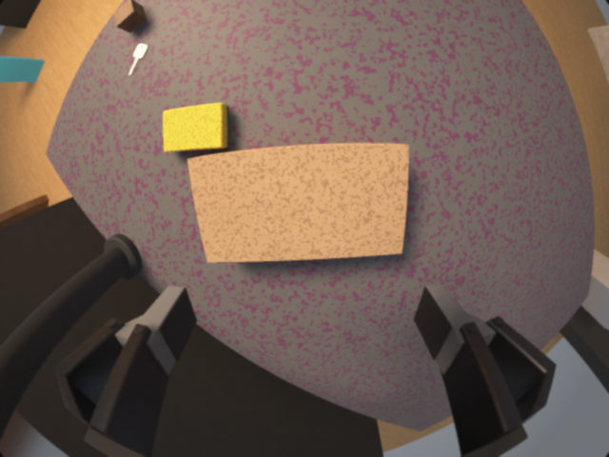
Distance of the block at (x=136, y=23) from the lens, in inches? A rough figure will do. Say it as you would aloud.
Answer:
Eight inches.
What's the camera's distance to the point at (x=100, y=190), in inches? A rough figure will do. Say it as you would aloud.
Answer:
Twelve inches.
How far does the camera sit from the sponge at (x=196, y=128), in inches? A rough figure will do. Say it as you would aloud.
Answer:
Ten inches.
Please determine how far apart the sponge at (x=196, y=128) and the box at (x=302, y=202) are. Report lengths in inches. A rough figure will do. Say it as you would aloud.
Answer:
Seven inches.
